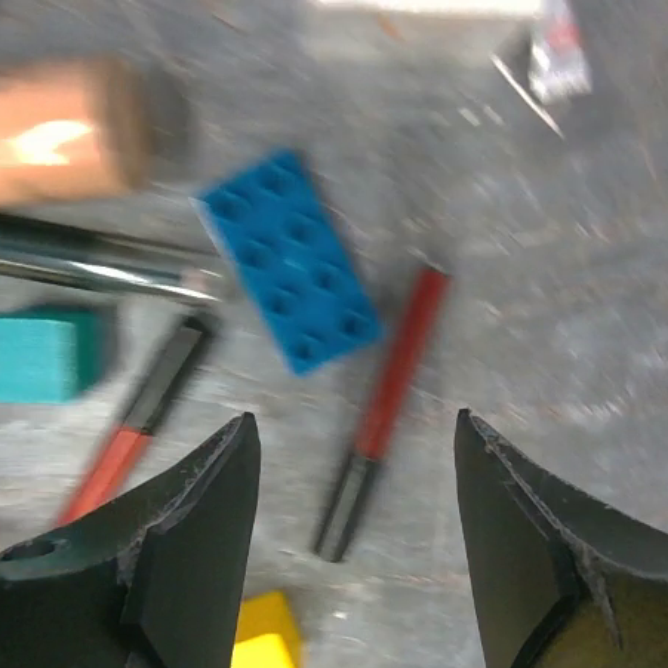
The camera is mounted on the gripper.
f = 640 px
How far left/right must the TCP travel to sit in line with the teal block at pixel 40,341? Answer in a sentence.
The left-right offset of the teal block at pixel 40,341 with respect to the end effector is 8.9 centimeters to the left.

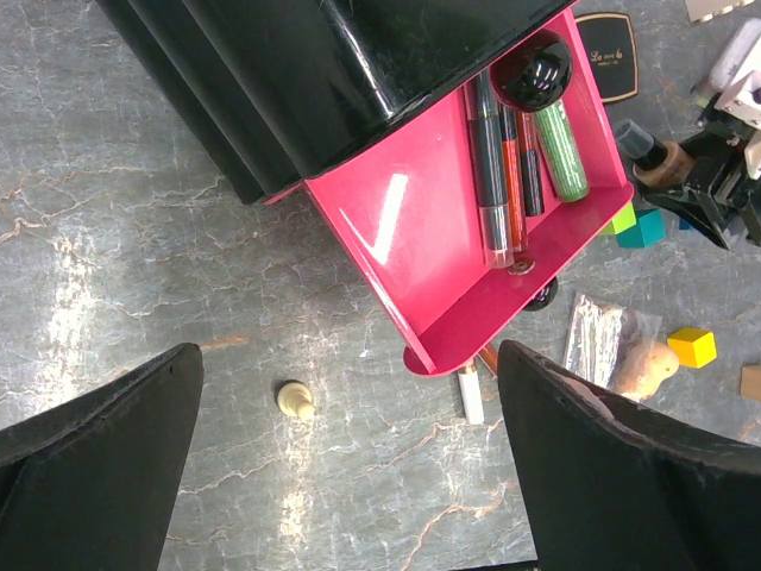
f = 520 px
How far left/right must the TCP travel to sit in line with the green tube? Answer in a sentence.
The left-right offset of the green tube with respect to the end effector is 12.6 centimeters to the right.

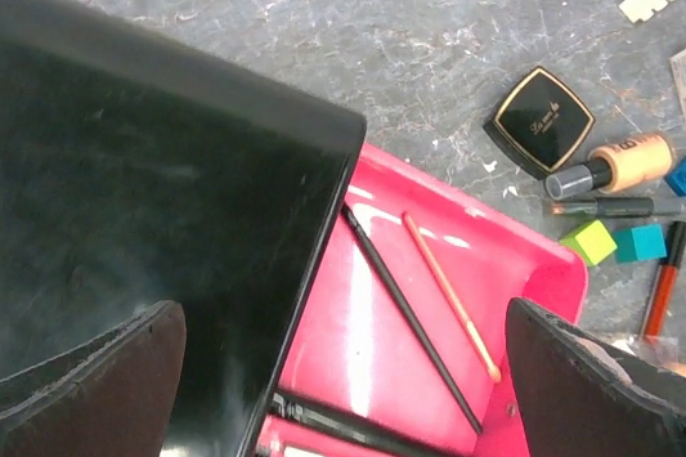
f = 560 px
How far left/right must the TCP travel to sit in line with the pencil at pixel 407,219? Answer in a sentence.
The left-right offset of the pencil at pixel 407,219 with respect to the end effector is 3.1 centimeters to the right.

